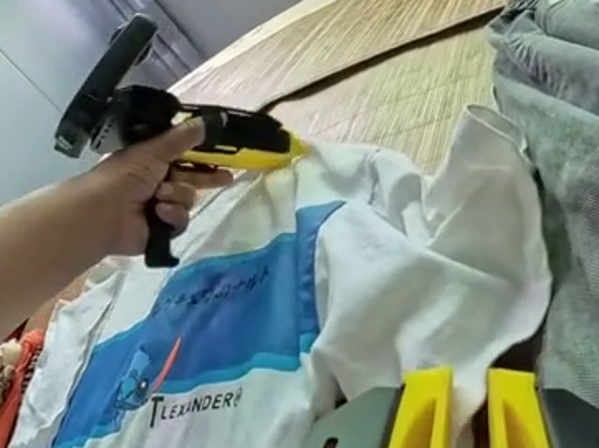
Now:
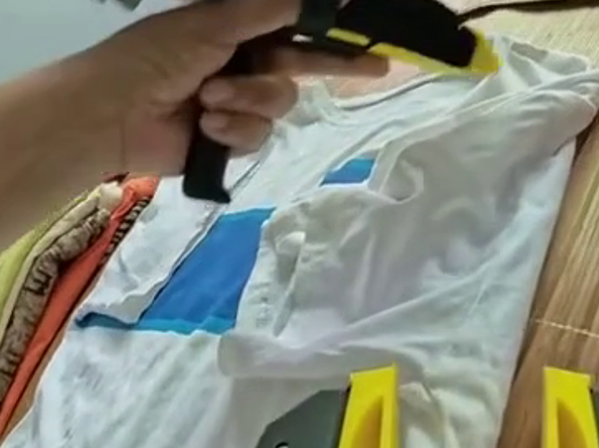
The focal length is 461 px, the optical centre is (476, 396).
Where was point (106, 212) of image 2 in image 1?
[11, 367]
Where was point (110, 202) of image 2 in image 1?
[12, 358]
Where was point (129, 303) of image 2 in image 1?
[41, 436]
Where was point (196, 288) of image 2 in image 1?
[85, 409]
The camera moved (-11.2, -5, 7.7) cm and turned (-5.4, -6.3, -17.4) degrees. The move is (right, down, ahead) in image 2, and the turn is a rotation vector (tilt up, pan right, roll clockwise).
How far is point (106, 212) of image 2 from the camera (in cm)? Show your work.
Match in image 1: (11, 367)
Lens distortion: too large to triangulate
Depth by eye ≈ 51.2 cm
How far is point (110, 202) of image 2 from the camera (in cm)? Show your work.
Match in image 1: (12, 358)
Lens distortion: too large to triangulate
Depth by eye ≈ 51.8 cm
